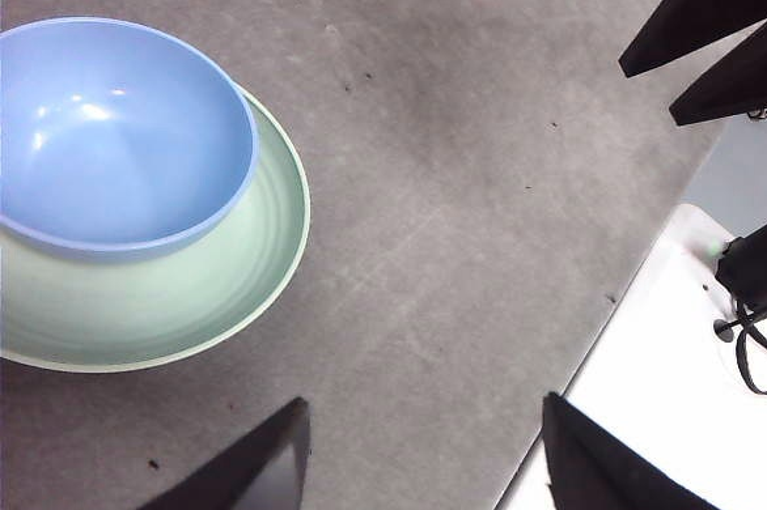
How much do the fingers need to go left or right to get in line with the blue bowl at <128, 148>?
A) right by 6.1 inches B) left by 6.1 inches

B

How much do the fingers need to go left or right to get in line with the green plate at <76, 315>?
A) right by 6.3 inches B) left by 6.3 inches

B

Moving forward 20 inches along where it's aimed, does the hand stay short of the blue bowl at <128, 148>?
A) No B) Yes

A

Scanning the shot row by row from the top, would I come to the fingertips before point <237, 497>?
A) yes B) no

A

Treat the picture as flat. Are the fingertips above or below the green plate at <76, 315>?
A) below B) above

A

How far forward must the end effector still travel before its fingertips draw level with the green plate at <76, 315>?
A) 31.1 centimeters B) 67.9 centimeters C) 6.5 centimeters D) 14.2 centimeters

D

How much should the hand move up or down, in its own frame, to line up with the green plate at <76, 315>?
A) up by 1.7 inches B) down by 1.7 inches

B

